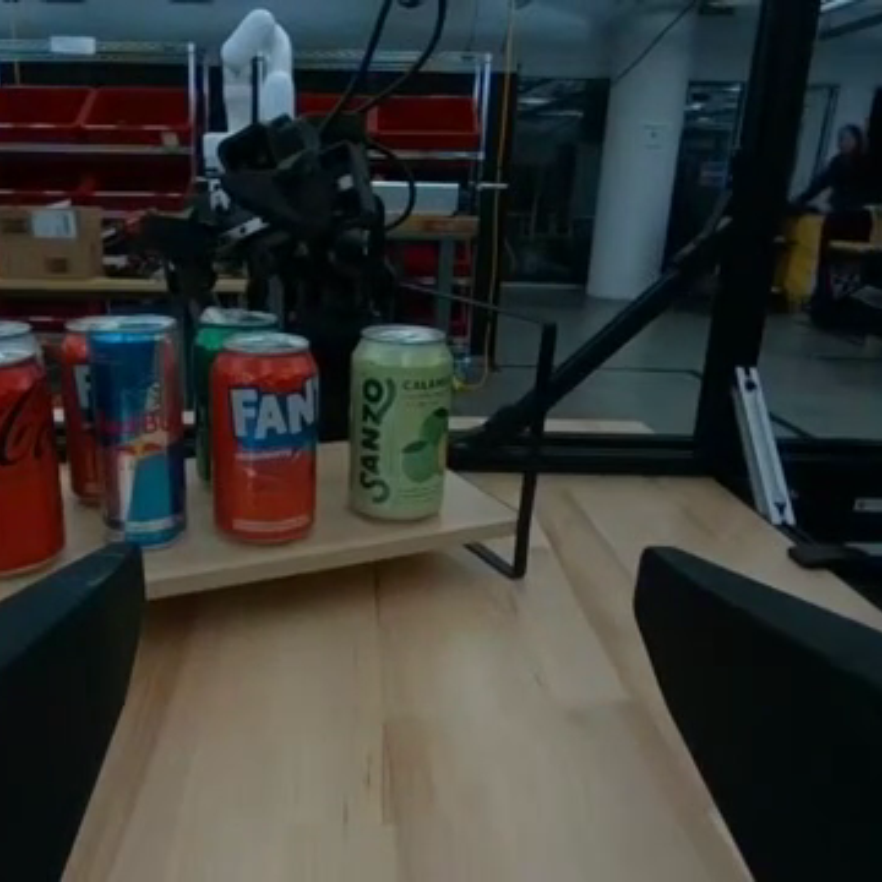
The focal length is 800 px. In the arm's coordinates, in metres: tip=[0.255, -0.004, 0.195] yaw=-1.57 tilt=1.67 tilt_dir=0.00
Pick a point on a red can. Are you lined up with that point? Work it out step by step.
Red can: pixel (263, 368)
Going straight down, the gripper lands: below the image
Gap right in the image ≈ -0.046 m
Gap up in the image ≈ 0.357 m
Image right, in the arm's axes = (cos(yaw), sin(yaw)) = (cos(-1.57), sin(-1.57)) = (0.001, -1.000)
Image up, in the arm's axes = (-sin(yaw), cos(yaw)) = (1.000, 0.001)
Move = gap right × image right + gap up × image up = -0.046 × (0.001, -1.000) + 0.357 × (1.000, 0.001) = (0.357, 0.046) m
New position = tip + move = (0.255, -0.004) + (0.357, 0.046) = (0.612, 0.042) m
Distance to move = √(0.357² + 0.046²) = 0.360 m
Lined up (within 0.02 m)? 0.360 ≥ 0.02, so no
